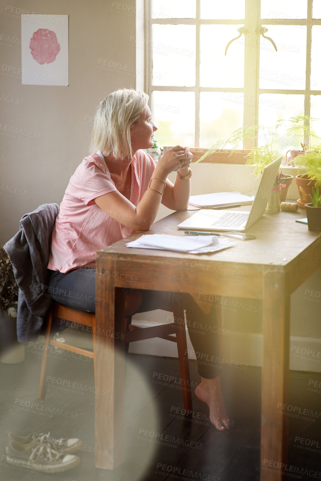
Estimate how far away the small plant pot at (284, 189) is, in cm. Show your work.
Edge pixels: (287, 174), (281, 202)
Real size across the line of sight ≈ 12.5 cm
Size in pixels = √((287 − 281)² + (202 − 174)²) = 29 px
Focal length ≈ 1020 px
Depth = focal length × real size ÷ size in pixels = 1020 × 12.5 ÷ 29 = 439.7 cm
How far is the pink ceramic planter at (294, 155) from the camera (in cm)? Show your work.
Edge pixels: (285, 162), (303, 151)
Real size across the line of sight ≈ 9.8 cm
Size in pixels = √((303 − 285)² + (162 − 151)²) = 21 px
Depth = focal length × real size ÷ size in pixels = 1020 × 9.8 ÷ 21 = 476.0 cm
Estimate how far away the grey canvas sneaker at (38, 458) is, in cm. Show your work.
Edge pixels: (6, 448), (76, 465)
Real size across the line of sight ≈ 27.7 cm
Size in pixels = √((76 − 6)² + (465 − 448)²) = 72 px
Depth = focal length × real size ÷ size in pixels = 1020 × 27.7 ÷ 72 = 392.4 cm
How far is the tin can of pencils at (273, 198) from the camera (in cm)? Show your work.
Edge pixels: (274, 185), (272, 213)
Real size across the line of sight ≈ 11.9 cm
Size in pixels = √((274 − 272)² + (213 − 185)²) = 28 px
Depth = focal length × real size ÷ size in pixels = 1020 × 11.9 ÷ 28 = 433.5 cm
